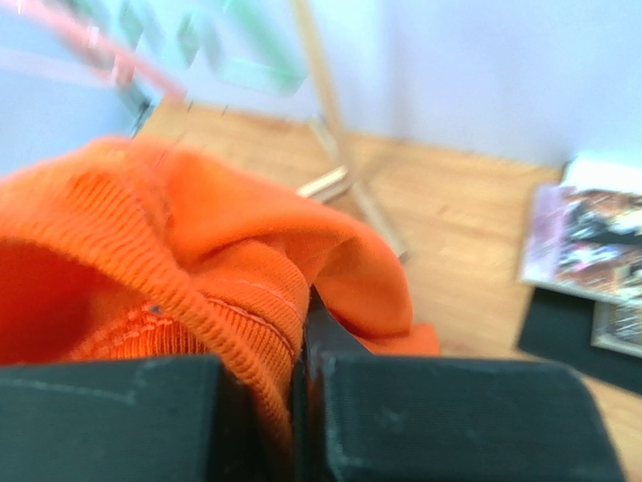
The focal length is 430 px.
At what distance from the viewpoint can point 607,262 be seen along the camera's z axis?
0.462 m

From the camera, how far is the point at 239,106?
0.728 metres

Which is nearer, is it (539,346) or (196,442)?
(196,442)

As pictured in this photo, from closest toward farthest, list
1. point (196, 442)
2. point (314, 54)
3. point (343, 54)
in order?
point (196, 442) < point (314, 54) < point (343, 54)

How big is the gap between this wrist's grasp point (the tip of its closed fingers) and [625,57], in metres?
0.428

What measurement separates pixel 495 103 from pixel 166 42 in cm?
49.1

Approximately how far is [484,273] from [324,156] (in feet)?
0.922

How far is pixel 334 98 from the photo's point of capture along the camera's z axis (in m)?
0.458

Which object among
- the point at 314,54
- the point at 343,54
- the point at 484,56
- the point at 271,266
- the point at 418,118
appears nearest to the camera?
the point at 271,266

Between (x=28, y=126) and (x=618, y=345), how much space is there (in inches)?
33.31

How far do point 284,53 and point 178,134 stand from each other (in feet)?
0.893

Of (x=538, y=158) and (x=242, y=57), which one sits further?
(x=242, y=57)

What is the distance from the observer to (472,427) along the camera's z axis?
0.033 m

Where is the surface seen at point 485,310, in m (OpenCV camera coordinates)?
(0.185, 0.079, 0.500)

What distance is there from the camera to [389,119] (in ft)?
1.997

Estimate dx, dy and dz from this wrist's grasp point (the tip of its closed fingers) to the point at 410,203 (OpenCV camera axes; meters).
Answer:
(0.130, -0.067, 0.436)

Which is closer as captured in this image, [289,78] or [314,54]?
[314,54]

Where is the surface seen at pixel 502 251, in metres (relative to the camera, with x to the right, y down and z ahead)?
(0.214, 0.012, 0.528)

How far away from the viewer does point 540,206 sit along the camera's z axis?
0.514 metres

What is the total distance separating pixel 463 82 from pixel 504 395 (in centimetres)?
52.7

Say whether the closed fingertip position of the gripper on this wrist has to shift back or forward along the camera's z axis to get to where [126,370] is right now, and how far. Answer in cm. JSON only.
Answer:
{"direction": "back", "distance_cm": 11.5}

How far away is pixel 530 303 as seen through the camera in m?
0.492

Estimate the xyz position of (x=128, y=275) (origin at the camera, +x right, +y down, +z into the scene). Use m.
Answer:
(-0.032, 0.006, 0.069)

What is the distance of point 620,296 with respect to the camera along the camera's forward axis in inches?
17.48

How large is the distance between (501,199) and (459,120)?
113mm

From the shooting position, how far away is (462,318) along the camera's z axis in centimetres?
50.0

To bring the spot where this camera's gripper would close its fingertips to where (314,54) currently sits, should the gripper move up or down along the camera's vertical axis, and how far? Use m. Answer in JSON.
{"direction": "up", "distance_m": 0.193}
